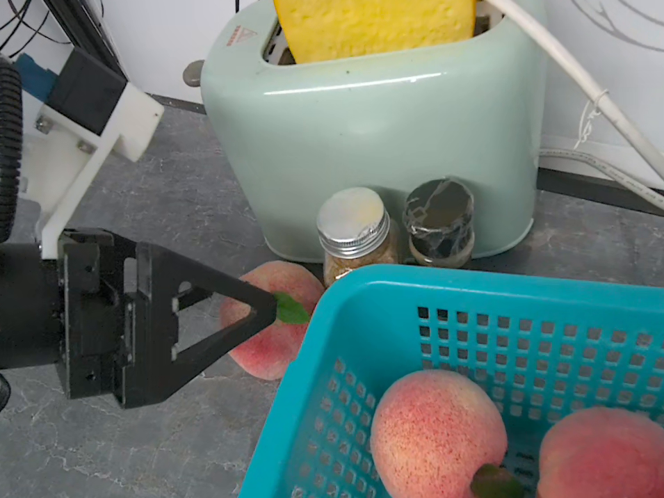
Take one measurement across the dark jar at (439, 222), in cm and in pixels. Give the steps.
Actual span ≈ 3.9 cm
Edge pixels: (404, 222), (473, 222)
Span in the image = 473 - 404 = 69 px
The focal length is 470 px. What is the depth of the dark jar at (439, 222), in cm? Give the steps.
Distance from the camera = focal length * actual span / span in the image = 470 * 3.9 / 69 = 26.6 cm
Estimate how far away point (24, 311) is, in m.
0.21
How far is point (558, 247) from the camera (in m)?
0.37
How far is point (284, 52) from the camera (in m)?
0.31
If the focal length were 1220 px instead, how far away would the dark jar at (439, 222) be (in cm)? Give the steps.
Distance from the camera = focal length * actual span / span in the image = 1220 * 3.9 / 69 = 69.0 cm
